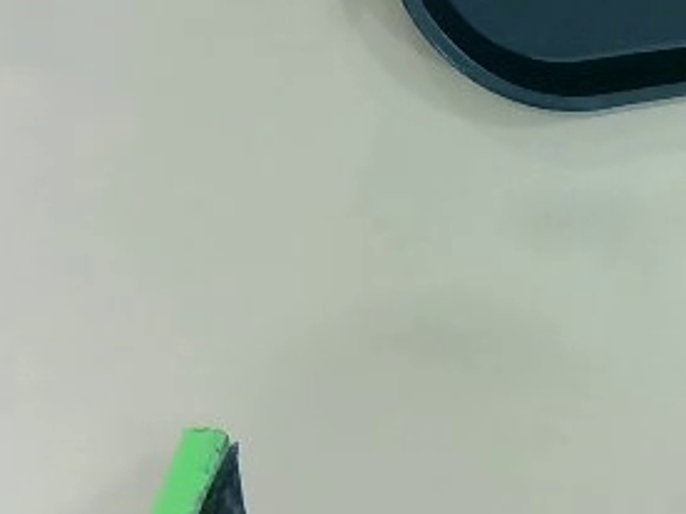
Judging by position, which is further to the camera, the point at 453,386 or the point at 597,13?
the point at 453,386

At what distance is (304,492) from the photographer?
0.299 meters

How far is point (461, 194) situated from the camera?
0.921ft

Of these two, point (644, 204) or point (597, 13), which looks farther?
point (644, 204)

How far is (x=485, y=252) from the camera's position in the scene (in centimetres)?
28.7

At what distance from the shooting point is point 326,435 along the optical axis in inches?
11.62

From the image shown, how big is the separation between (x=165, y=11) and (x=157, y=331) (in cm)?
9.7

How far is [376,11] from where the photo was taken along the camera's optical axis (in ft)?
0.860

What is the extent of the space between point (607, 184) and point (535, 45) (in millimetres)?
55

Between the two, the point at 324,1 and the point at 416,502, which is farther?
the point at 416,502

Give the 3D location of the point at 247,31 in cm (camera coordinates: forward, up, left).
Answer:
(25.8, 6.6, 2.9)

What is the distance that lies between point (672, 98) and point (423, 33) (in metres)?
0.085

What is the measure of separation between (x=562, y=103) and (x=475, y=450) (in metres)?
0.124

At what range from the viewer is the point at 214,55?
0.259 meters

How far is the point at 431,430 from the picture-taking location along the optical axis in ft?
0.986

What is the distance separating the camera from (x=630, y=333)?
30.2 cm

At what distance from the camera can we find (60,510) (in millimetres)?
288

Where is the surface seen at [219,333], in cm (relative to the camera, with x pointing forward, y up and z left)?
(28.1, -2.4, 3.9)

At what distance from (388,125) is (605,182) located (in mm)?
76

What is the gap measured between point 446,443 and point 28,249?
0.151 meters

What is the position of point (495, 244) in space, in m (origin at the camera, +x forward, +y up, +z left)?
(0.287, 0.004, -0.049)
